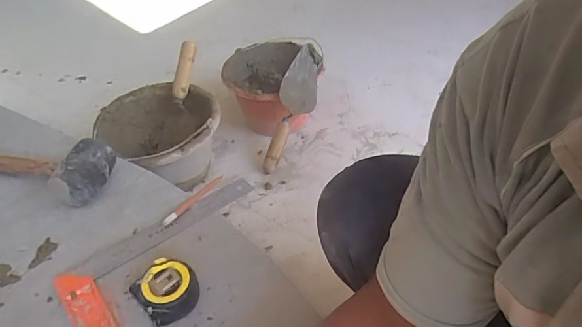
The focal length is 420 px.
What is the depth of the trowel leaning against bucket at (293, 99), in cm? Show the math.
Opposite edges: (301, 47), (275, 169)
Actual size ≈ 27.7 cm
Apparent size = √((301 - 275)² + (169 - 47)²) = 125 px
Distance from the camera = focal length × actual size / apparent size = 420 × 27.7 / 125 = 93.1 cm
